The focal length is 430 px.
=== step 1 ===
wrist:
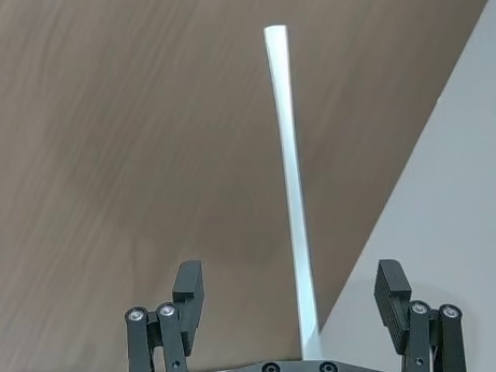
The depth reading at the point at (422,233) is 70 centimeters.
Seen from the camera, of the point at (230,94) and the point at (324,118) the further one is the point at (324,118).
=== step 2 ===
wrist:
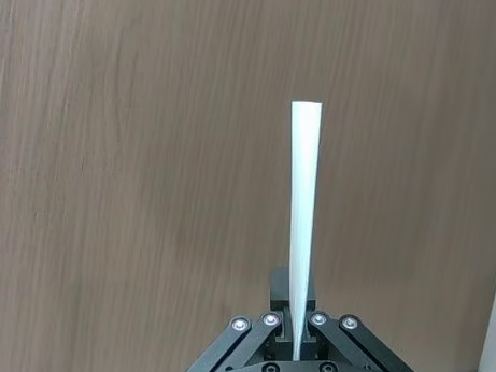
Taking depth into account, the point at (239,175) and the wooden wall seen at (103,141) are 11 centimeters apart.
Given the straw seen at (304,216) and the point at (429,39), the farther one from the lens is the point at (429,39).
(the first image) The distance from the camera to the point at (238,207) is 54 centimeters.
